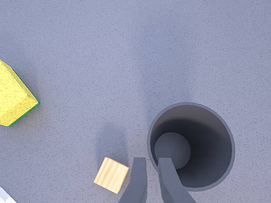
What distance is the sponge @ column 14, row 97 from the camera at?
Around 25.0 centimetres.
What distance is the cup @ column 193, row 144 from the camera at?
Around 25.0 centimetres.
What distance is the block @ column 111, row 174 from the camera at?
Around 22.3 centimetres.
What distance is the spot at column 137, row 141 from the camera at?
Around 26.7 centimetres.
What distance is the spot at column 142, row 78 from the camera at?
Around 29.9 centimetres.
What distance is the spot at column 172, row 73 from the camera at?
Around 30.1 centimetres.
